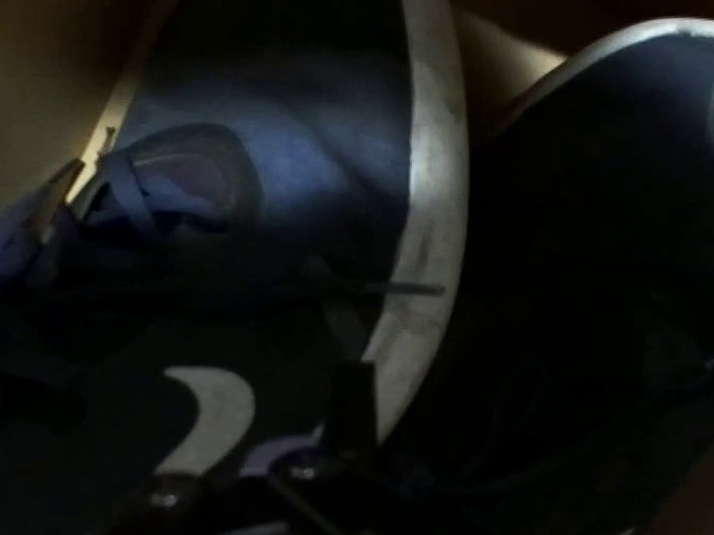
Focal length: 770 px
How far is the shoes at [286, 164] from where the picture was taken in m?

0.211

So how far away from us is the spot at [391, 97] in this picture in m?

0.204

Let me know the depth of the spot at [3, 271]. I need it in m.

0.208

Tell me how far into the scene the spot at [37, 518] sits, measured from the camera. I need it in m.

0.186

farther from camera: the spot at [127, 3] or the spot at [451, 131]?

spot at [127, 3]

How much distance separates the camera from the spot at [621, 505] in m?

0.197

